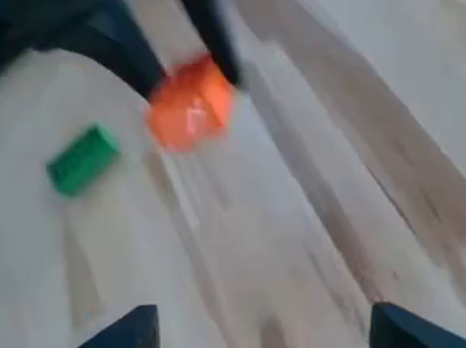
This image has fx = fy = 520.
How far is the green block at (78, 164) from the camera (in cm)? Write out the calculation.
Actual size ≈ 6.8 cm
Endpoints: (54, 187), (111, 136)
Size in pixels = sqrt((111 - 54)^2 + (187 - 136)^2) = 76 px
Depth = focal length * actual size / size in pixels = 520 * 6.8 / 76 = 46.5 cm
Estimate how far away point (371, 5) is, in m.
0.389
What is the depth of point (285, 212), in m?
0.362
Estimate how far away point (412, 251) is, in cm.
31.2
